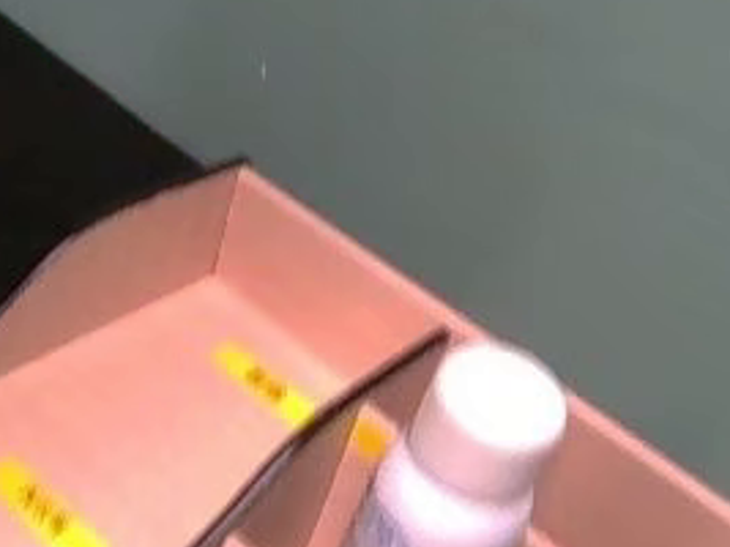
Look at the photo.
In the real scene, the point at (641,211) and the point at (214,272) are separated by 20.1 centimetres, point to point.
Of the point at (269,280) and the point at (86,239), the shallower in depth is the point at (86,239).
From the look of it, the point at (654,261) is 51.0 centimetres from the camera.
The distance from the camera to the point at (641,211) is 50.6 centimetres.
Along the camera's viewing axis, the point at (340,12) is 57.9 centimetres out.
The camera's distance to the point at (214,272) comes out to 44.8 centimetres.
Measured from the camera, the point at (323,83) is 60.2 centimetres away.
